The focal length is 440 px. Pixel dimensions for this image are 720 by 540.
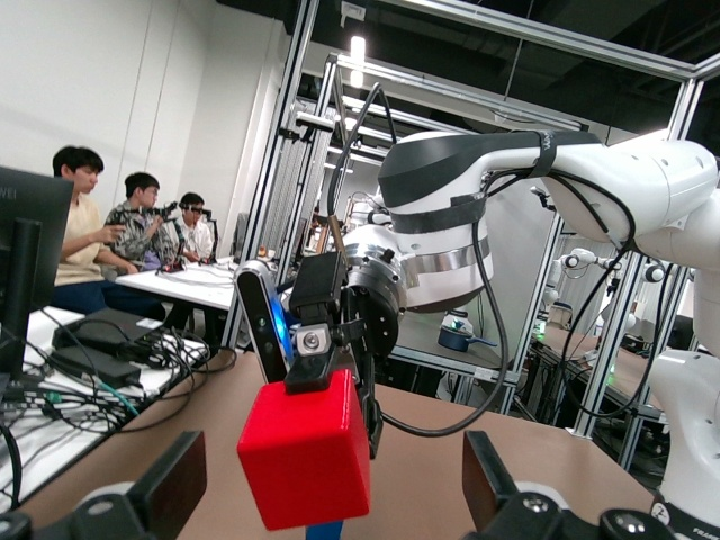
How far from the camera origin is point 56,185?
40.80 inches

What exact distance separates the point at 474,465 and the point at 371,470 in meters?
0.822

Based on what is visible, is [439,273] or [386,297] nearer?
[386,297]

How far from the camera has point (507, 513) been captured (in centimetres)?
10.1

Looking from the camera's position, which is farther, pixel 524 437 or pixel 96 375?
pixel 524 437

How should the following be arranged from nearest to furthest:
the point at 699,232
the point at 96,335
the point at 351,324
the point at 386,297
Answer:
1. the point at 351,324
2. the point at 386,297
3. the point at 699,232
4. the point at 96,335

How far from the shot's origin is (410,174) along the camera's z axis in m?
0.422

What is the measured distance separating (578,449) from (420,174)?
3.976 feet

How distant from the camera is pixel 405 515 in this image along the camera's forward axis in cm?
76.1

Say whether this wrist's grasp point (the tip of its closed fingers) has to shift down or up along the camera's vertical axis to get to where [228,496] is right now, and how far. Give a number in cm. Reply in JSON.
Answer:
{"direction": "down", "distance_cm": 29.5}

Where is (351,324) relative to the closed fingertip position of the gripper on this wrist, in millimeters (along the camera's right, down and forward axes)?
(1, -22, 193)

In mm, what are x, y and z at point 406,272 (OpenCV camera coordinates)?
(44, -2, 450)

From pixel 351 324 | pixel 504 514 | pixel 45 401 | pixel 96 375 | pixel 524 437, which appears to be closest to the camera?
pixel 504 514

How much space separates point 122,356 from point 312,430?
96.1cm

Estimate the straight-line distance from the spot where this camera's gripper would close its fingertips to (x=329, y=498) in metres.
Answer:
0.126

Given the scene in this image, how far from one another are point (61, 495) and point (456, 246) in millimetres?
645

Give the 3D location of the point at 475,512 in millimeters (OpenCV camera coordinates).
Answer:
(34, 72, 132)

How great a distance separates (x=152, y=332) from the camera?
3.984 feet

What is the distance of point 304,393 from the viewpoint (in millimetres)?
295

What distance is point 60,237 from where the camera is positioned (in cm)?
107.0

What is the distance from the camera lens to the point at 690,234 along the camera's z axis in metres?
0.483

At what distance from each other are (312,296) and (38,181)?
38.48 inches

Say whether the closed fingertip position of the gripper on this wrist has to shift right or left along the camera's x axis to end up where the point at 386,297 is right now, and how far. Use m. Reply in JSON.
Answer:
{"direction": "right", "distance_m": 0.031}

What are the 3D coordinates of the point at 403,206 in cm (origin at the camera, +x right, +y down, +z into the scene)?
(4.0, -6.9, 43.7)

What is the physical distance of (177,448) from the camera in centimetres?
13.4

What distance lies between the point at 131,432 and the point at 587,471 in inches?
43.19

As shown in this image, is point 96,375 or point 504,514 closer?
point 504,514
